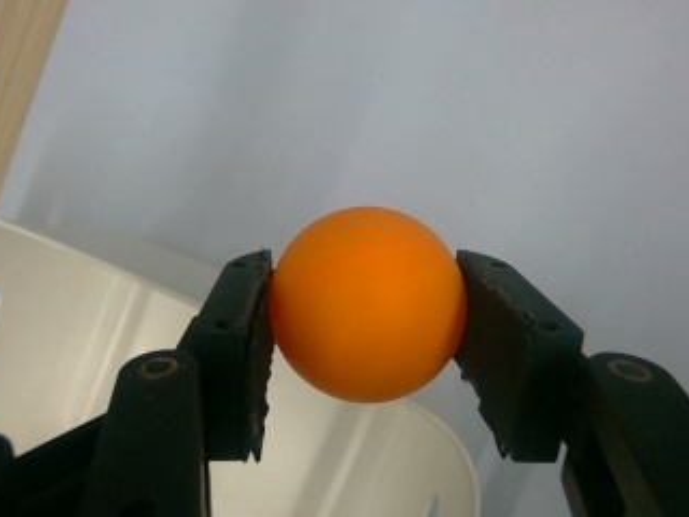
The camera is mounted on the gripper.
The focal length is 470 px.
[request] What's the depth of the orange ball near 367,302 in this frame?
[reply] Approximately 3.0 in.
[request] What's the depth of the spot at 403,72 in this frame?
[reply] Approximately 12.5 in.
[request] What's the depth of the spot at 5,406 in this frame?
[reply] Approximately 11.1 in.
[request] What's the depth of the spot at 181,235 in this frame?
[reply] Approximately 13.4 in.
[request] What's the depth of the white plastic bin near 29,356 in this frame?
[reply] Approximately 11.3 in.
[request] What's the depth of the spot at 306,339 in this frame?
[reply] Approximately 3.2 in.
